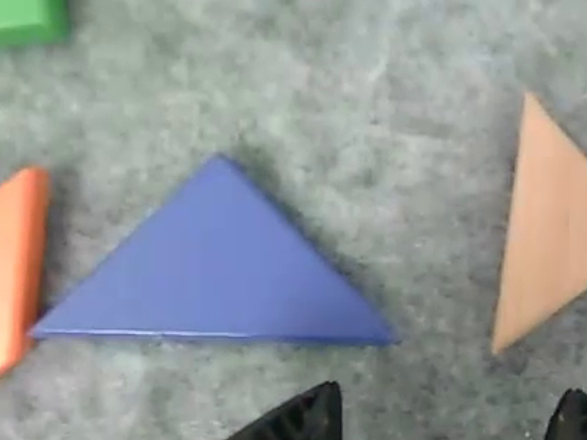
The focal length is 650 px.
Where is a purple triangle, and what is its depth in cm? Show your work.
Position in the image: (215, 278)
Endpoints: (212, 337), (215, 157)
Size in pixels = sqrt((215 - 212)^2 + (337 - 157)^2) = 180 px
Actual size: about 3.3 cm
Depth = focal length * actual size / size in pixels = 650 * 3.3 / 180 = 11.9 cm
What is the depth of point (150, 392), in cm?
12.6
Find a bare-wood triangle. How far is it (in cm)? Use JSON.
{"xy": [564, 234], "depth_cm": 11.8}
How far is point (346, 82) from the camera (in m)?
0.123
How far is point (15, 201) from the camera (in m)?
0.116
